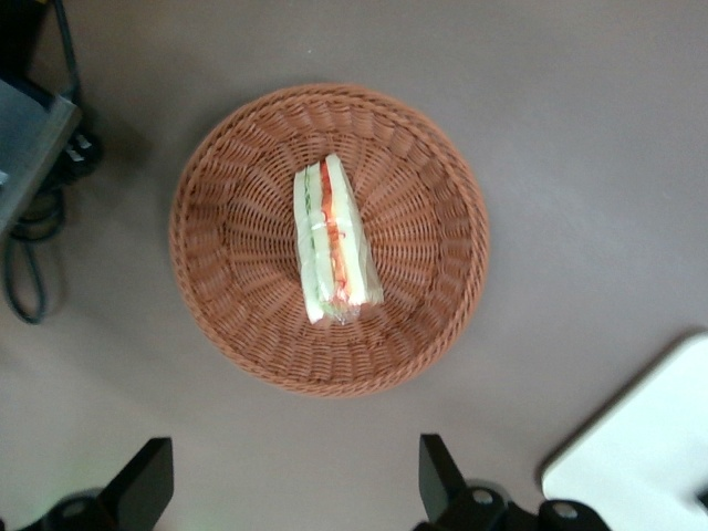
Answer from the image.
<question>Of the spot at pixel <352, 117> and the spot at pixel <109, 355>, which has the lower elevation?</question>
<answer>the spot at pixel <109, 355></answer>
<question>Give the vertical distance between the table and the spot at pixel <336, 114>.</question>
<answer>around 34 millimeters</answer>
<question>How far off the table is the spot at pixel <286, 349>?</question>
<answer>around 27 millimeters</answer>
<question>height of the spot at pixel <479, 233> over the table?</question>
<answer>around 55 millimeters</answer>
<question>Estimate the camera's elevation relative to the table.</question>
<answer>around 435 millimeters</answer>
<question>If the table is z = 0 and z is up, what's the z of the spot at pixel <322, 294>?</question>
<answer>around 124 millimeters</answer>
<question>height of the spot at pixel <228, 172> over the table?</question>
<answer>around 24 millimeters</answer>
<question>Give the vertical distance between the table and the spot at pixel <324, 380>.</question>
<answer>around 47 millimeters</answer>
